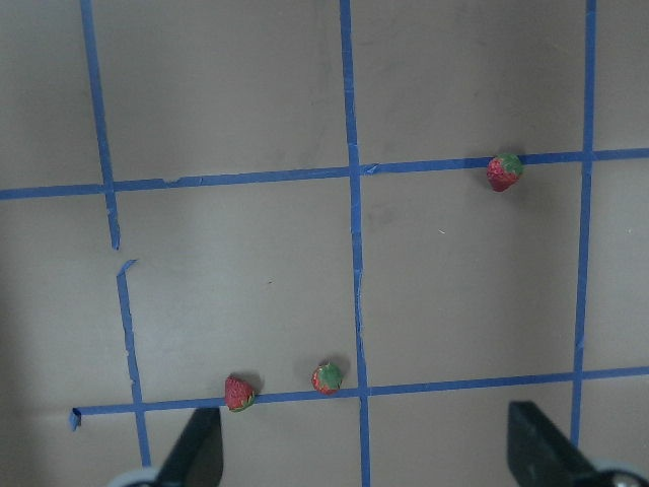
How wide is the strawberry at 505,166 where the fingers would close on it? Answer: about 3.3 centimetres
